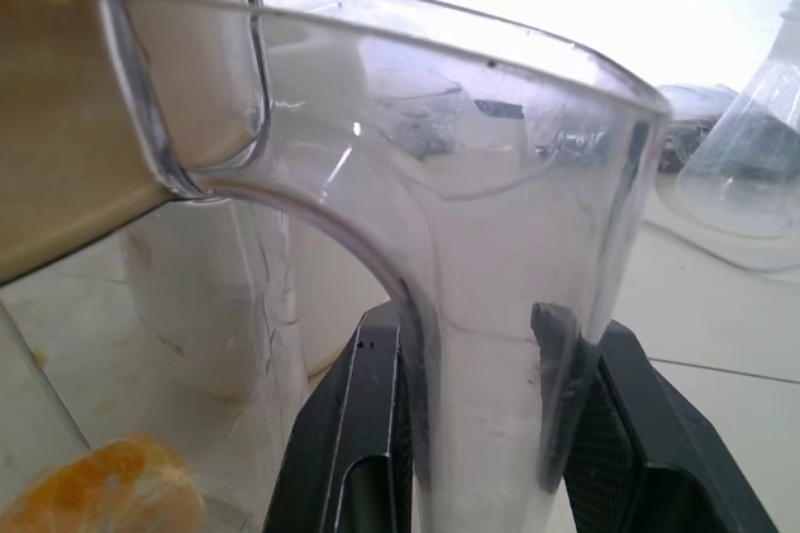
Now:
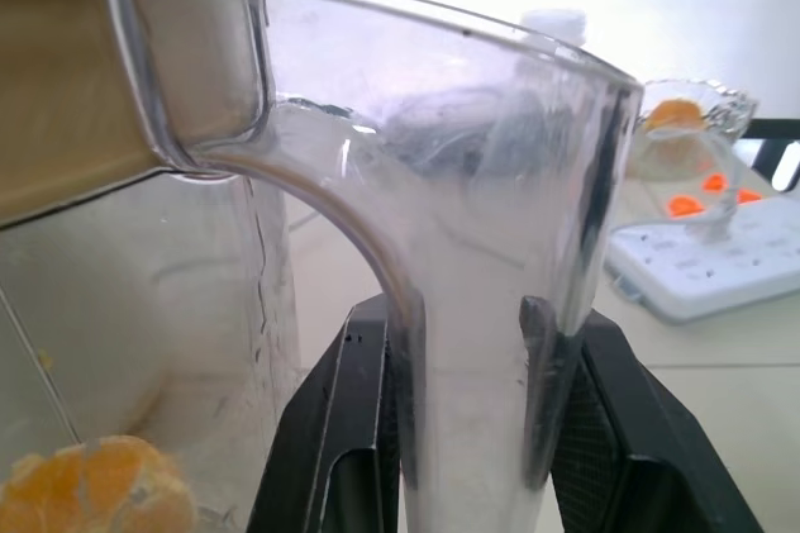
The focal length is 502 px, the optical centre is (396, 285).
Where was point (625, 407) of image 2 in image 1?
on the gripper
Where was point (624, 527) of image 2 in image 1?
on the gripper
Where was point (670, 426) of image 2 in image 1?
on the gripper
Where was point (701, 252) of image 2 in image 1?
out of view
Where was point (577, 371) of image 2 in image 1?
on the gripper
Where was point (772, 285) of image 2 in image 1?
out of view
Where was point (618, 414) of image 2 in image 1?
on the gripper
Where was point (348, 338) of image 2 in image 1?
on the gripper
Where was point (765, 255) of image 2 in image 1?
out of view
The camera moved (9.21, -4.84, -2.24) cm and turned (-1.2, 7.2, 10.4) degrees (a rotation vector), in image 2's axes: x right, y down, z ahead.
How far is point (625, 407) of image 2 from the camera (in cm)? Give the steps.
In image 1: it moves with the camera, so can't triangulate
Depth ~ 6.2 cm
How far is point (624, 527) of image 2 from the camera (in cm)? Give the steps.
In image 1: it moves with the camera, so can't triangulate
Depth ~ 6.1 cm
